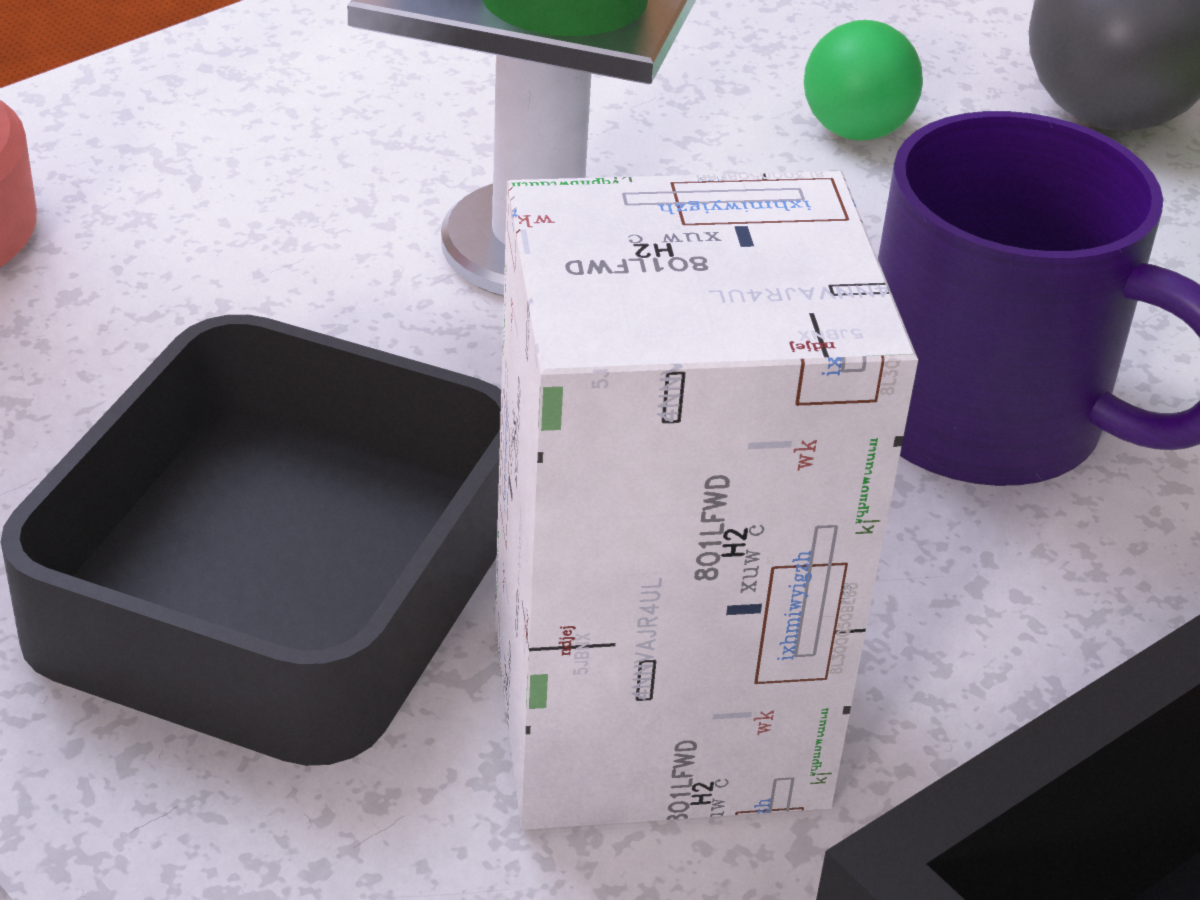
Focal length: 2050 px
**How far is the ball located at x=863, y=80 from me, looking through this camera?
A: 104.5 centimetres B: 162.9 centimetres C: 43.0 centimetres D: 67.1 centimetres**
D

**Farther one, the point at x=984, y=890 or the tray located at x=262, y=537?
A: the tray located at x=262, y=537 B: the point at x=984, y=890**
A

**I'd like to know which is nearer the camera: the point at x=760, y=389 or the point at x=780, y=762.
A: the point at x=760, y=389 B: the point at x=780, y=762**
A

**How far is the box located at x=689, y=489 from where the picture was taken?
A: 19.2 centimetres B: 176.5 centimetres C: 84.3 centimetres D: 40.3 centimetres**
D

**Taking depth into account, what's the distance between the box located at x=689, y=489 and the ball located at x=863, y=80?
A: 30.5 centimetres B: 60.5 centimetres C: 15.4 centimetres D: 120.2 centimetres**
A

